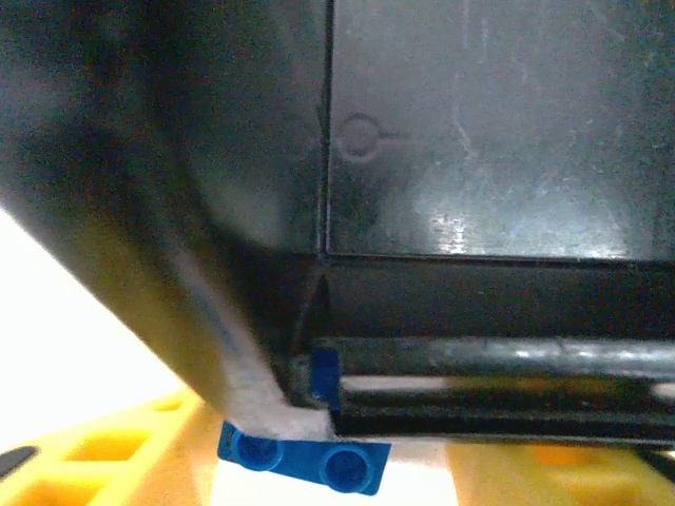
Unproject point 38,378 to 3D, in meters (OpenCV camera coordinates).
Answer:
(-0.072, 0.030, 0.101)

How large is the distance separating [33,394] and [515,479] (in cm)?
10.9

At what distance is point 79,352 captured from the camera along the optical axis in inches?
3.95

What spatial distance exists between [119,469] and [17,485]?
0.041 ft

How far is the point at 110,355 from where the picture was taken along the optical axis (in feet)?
0.329

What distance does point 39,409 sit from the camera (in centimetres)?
10.2

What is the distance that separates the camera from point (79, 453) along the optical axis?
0.064 meters

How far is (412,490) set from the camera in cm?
9.8

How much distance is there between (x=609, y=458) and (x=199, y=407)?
69 mm

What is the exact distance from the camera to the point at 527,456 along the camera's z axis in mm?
63

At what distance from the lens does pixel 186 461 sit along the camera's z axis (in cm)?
6.7

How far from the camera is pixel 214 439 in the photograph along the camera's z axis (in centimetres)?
8.2

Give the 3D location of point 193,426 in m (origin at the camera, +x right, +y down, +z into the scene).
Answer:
(-0.024, 0.030, 0.073)

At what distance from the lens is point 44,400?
0.333 ft

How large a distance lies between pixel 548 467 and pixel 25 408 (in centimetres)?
11.6

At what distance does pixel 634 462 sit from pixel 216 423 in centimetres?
7.1

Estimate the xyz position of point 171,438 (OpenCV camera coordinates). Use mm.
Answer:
(-26, 30, 67)
